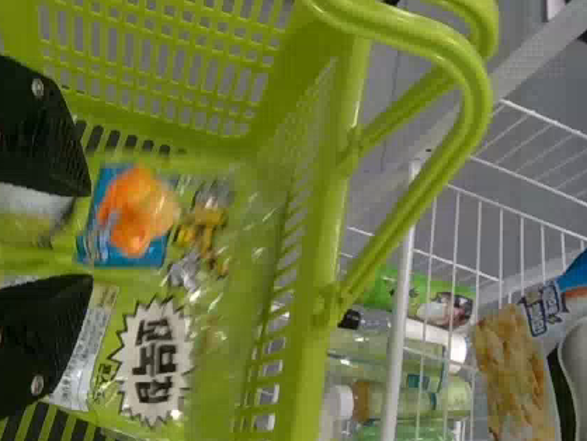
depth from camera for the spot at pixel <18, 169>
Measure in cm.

~14.6cm

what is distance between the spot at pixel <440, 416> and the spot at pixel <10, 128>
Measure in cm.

~64.8cm

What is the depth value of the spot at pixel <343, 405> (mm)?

~665mm

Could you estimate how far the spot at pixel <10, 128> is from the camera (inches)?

~5.5in

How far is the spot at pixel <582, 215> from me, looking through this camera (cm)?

~165.9cm

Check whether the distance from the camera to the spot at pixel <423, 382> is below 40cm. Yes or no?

no

